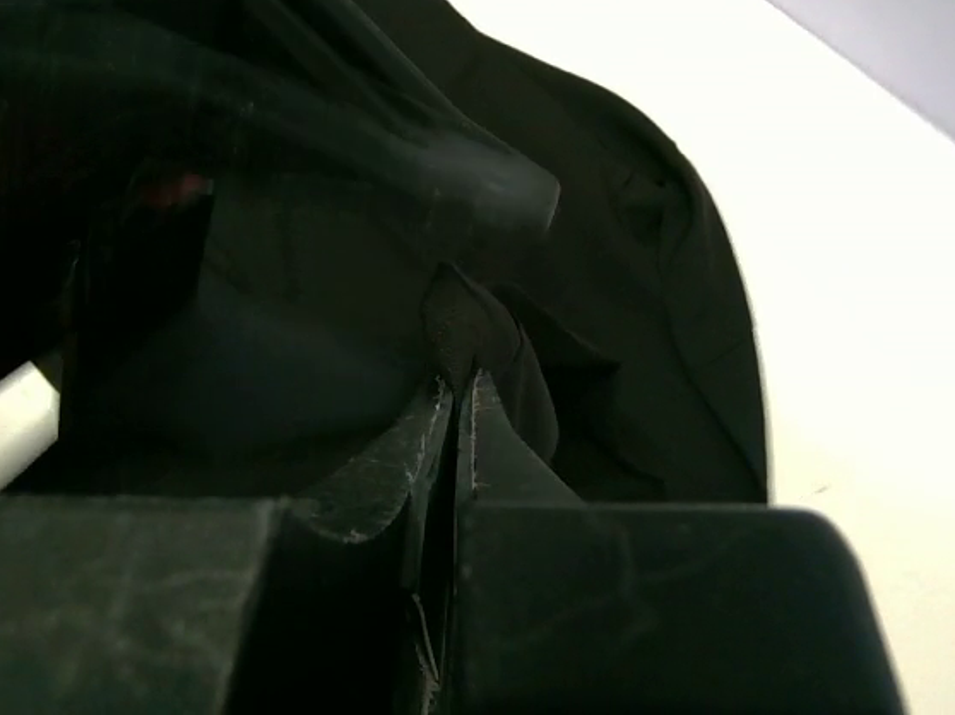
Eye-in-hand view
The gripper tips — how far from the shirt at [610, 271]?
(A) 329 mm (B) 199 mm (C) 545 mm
(A)
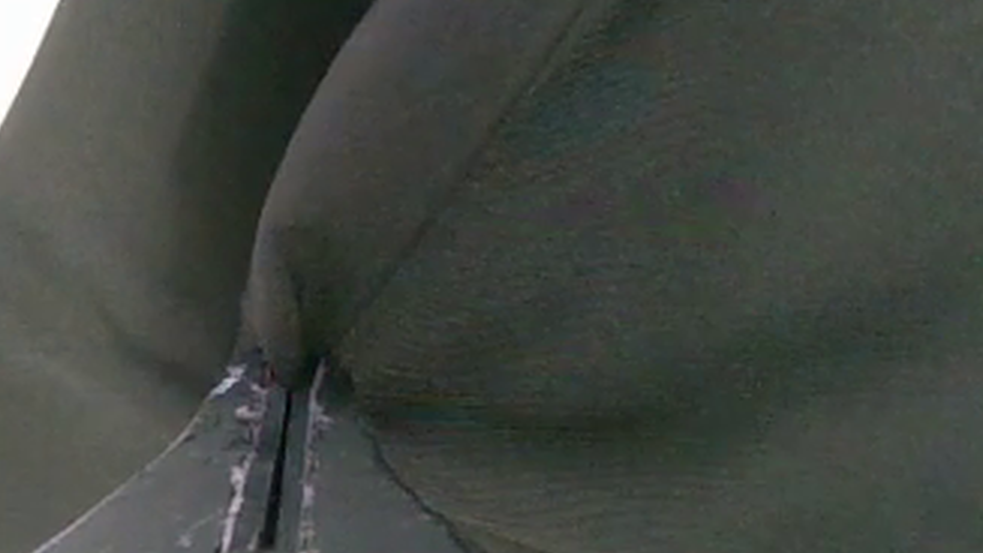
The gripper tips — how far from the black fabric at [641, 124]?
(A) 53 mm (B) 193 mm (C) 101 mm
(A)
